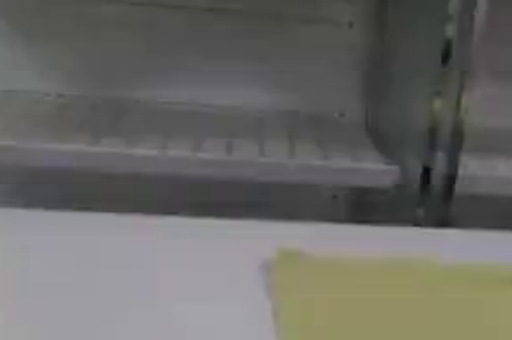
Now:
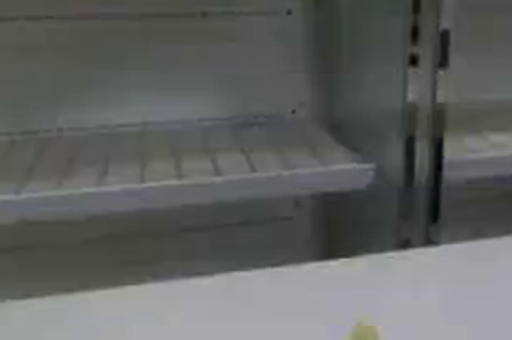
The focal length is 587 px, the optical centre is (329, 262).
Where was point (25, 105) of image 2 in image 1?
[111, 76]
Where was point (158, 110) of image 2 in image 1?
[223, 96]
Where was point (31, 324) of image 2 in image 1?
[86, 227]
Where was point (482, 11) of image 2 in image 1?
out of view
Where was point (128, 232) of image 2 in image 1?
[180, 200]
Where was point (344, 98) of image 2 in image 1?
[386, 107]
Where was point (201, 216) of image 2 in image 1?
[245, 196]
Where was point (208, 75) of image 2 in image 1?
[271, 71]
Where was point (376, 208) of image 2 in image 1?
[396, 207]
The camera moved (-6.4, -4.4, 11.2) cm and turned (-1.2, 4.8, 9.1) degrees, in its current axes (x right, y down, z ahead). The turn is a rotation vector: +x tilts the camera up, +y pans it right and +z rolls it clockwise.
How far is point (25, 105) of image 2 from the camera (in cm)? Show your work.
Same point in image 1: (111, 76)
Lens distortion: small
Corrected for the turn = (111, 76) rotated by (1.2, -4.8, -9.1) degrees = (22, 98)
Disparity in y = 98 - 105 = -7 px, too small to triangulate
Estimated depth ≈ 110.1 cm
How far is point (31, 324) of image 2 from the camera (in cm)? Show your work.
Same point in image 1: (86, 227)
Lens distortion: small
Corrected for the turn = (86, 227) rotated by (1.2, -4.8, -9.1) degrees = (23, 258)
Disparity in y = 258 - 324 = -66 px
Pixels from centre = 258 - 262 = -4 px
Depth = (focal length * move down - pixels from centre * move ahead) / disparity = (587 * (-4.4) - (-4) * 11.2) / (-66) = (-2582.8 - (-44.8)) / (-66) = -2538 / (-66) = 38.5 cm
